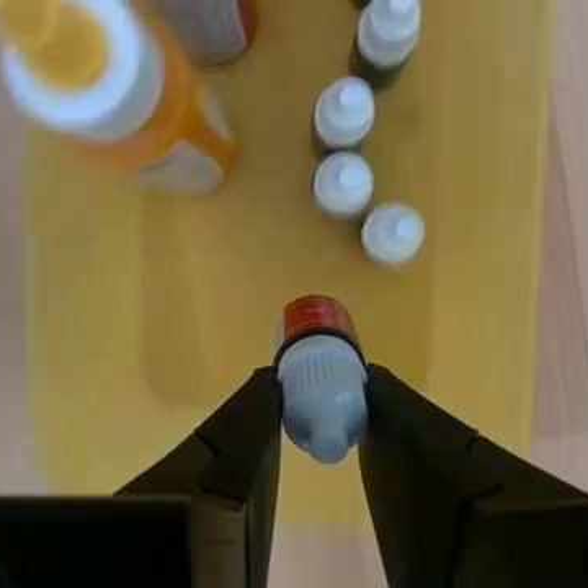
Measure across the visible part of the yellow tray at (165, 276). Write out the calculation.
Physical size: about 20.1 cm
Edges: (28, 246), (538, 246)
Size in the image = 538 - 28 = 510 px
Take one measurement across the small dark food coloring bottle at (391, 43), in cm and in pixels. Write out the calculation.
Physical size: about 1.8 cm
Edges: (357, 35), (412, 48)
Size in the image = sqrt((412 - 357)^2 + (48 - 35)^2) = 57 px
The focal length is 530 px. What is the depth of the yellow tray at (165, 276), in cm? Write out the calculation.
Distance from the camera = focal length * physical size / size in the image = 530 * 20.1 / 510 = 20.9 cm
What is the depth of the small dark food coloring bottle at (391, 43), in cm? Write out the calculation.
Distance from the camera = focal length * physical size / size in the image = 530 * 1.8 / 57 = 16.7 cm
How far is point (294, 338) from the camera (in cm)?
10.7
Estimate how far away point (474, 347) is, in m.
0.21
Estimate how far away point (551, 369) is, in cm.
20.6
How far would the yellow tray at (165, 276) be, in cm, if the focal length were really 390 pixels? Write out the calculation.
Distance from the camera = focal length * physical size / size in the image = 390 * 20.1 / 510 = 15.4 cm
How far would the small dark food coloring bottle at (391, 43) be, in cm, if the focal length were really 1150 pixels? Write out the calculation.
Distance from the camera = focal length * physical size / size in the image = 1150 * 1.8 / 57 = 36.3 cm
